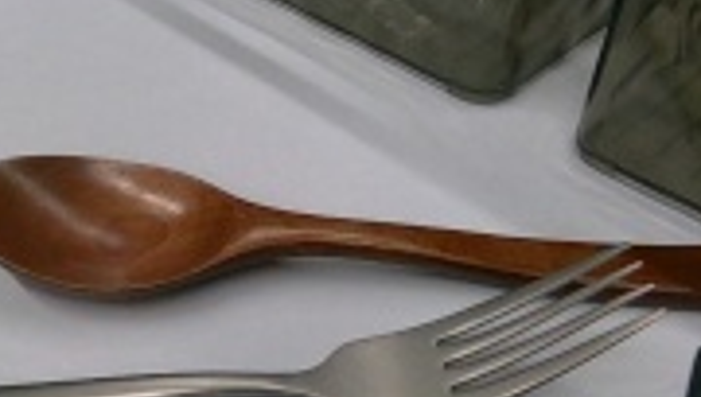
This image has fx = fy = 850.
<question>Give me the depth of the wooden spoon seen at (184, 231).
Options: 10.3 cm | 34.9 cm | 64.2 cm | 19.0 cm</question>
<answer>19.0 cm</answer>
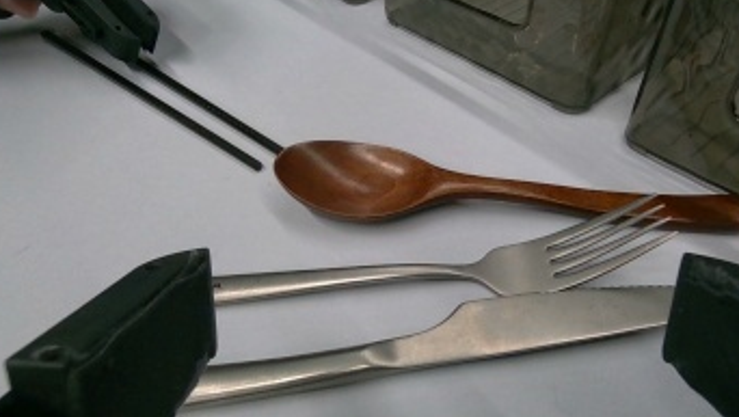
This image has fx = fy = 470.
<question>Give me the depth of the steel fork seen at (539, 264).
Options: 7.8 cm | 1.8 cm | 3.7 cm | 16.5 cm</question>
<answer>16.5 cm</answer>
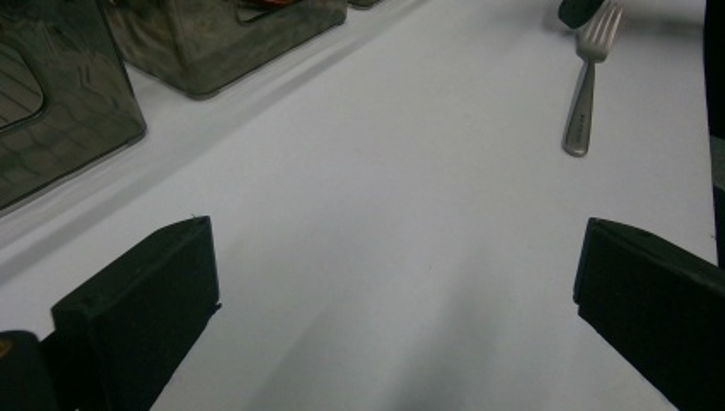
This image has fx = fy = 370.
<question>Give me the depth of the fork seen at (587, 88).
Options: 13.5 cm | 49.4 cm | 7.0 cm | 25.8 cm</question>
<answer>25.8 cm</answer>
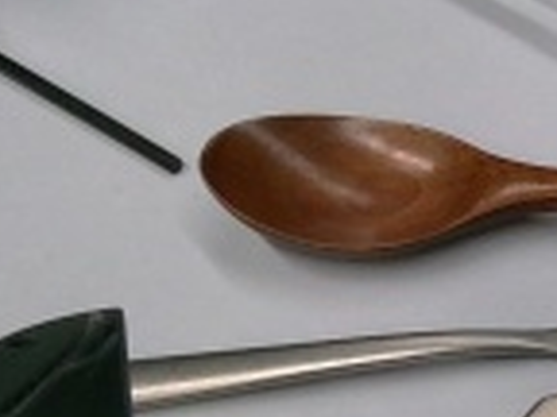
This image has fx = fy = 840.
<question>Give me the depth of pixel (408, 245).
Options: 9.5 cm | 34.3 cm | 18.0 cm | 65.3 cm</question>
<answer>18.0 cm</answer>
